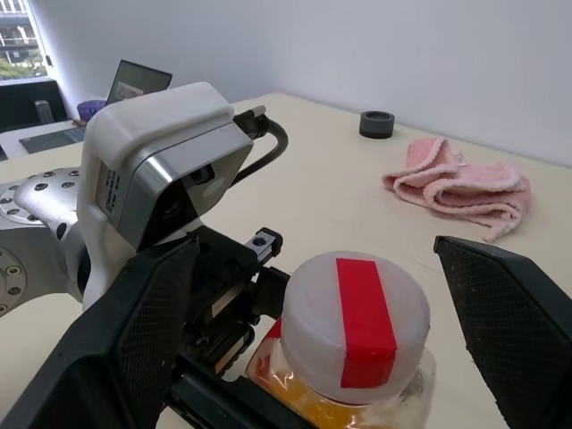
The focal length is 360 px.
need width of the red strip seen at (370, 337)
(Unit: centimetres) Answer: 1.2 centimetres
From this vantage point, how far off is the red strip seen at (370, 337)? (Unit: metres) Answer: 0.086 metres
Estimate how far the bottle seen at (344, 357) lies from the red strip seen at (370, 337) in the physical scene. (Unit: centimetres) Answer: 0.8 centimetres
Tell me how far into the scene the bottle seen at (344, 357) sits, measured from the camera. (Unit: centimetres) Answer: 8.4 centimetres
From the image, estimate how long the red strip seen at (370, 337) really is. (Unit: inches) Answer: 1.3 inches
